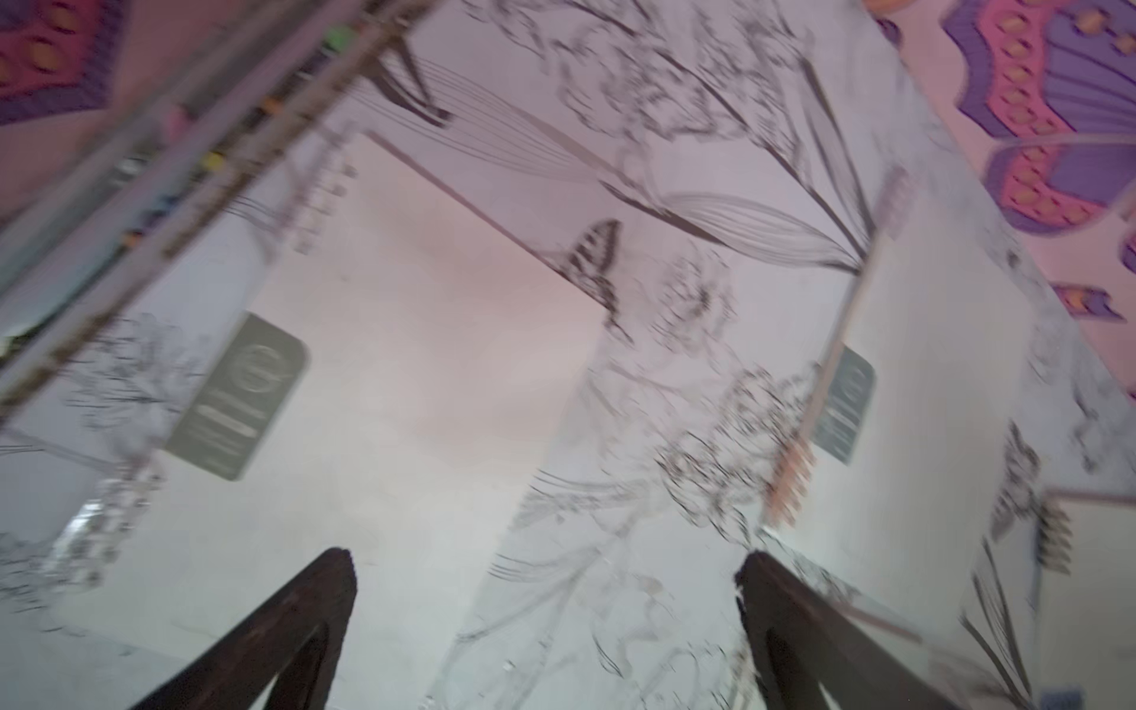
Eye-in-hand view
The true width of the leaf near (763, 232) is 3.4 cm.
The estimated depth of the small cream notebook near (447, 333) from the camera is 19.4 cm.
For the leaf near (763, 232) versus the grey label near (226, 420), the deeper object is the leaf.
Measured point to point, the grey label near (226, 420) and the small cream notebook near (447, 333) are 9.5 cm apart.
